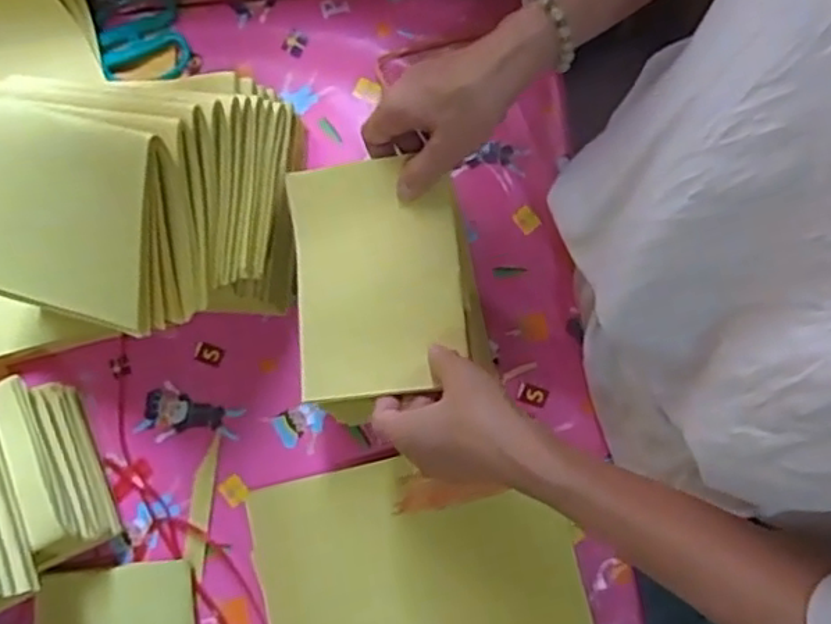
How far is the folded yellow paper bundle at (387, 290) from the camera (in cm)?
53.1
